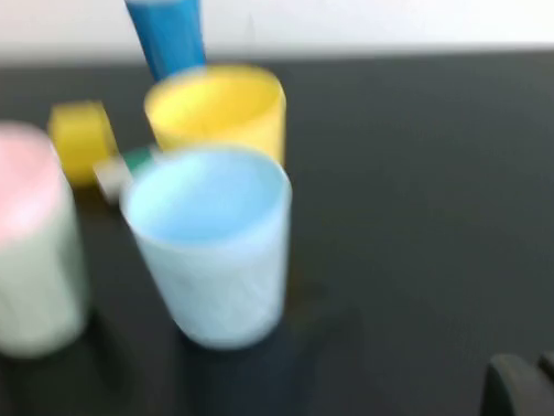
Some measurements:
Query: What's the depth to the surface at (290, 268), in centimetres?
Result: 35.0
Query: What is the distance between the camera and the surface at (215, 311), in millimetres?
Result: 291
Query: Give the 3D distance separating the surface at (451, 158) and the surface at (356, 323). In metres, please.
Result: 0.145
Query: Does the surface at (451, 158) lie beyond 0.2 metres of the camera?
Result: yes
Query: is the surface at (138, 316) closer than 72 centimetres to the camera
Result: yes
